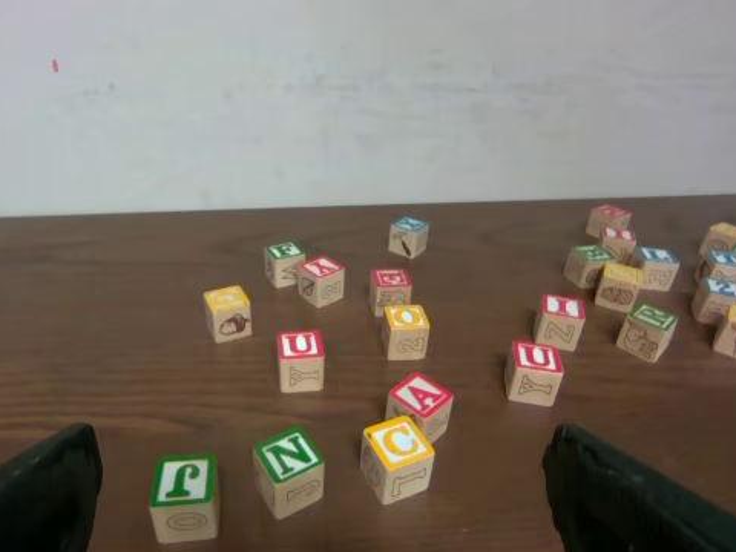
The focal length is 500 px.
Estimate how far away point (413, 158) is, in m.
0.611
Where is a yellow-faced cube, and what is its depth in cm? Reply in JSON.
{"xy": [226, 301], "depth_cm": 38.7}
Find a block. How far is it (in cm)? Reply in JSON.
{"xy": [184, 500], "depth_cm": 24.0}
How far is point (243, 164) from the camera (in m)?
0.591
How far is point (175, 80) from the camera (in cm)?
53.6
